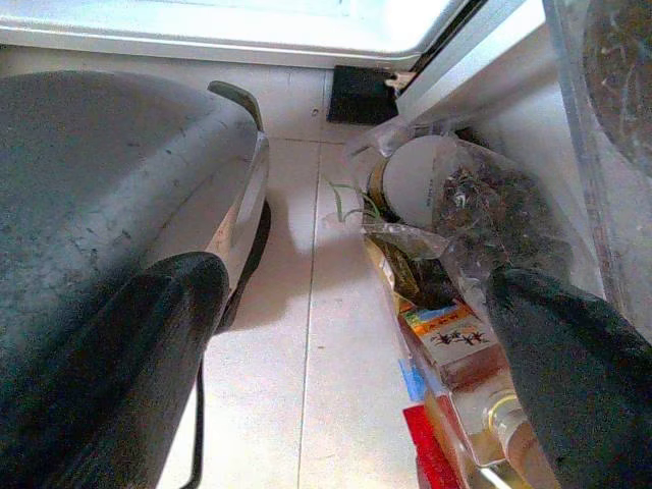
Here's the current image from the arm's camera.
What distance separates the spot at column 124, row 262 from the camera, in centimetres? 9cm
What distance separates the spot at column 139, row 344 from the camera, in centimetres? 6cm
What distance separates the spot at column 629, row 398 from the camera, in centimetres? 6cm
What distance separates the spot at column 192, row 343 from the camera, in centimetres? 8cm
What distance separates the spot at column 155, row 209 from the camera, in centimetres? 10cm
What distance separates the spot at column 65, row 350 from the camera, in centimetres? 6cm
